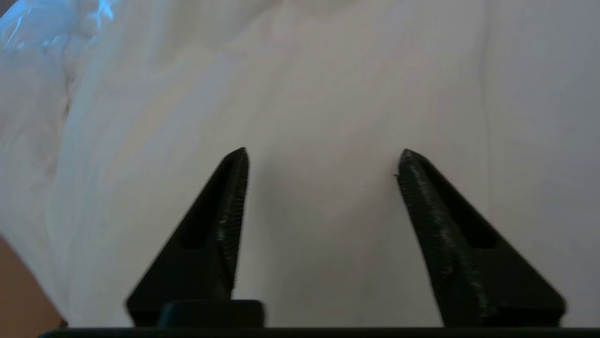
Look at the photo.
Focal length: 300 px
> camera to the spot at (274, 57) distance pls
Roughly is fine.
19 cm
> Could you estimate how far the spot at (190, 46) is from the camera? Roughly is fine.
21 cm
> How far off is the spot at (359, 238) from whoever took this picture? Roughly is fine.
15 cm
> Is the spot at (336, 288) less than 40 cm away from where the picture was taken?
yes
